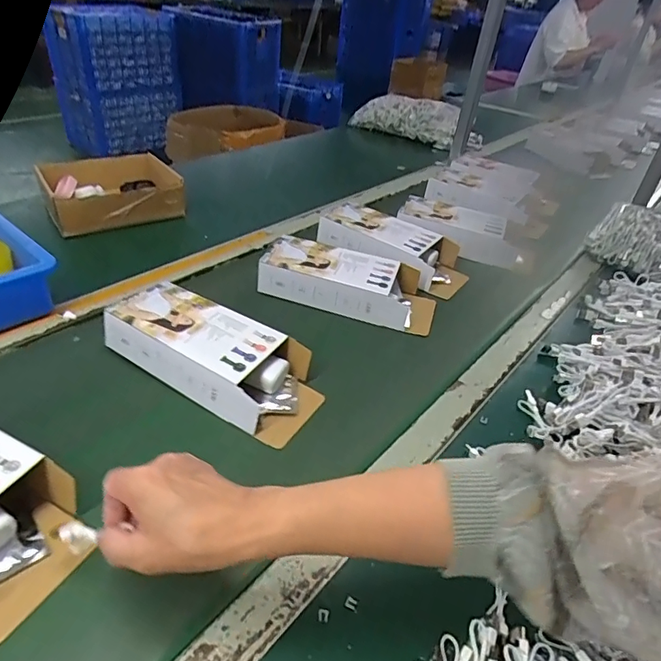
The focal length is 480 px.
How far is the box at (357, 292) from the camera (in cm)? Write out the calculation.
Endpoints: (259, 261), (435, 305)
Physical span ≈ 27.0 cm
Apparent span = √((435 − 259)² + (305 − 261)²) = 181 px
Distance = focal length × physical span ÷ apparent span = 480 × 27.0 ÷ 181 = 71.6 cm
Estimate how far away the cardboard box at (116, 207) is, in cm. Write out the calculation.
Endpoints: (45, 205), (183, 179)
Physical span ≈ 25.3 cm
Apparent span = √((183 − 45)² + (205 − 179)²) = 140 px
Distance = focal length × physical span ÷ apparent span = 480 × 25.3 ÷ 140 = 86.7 cm
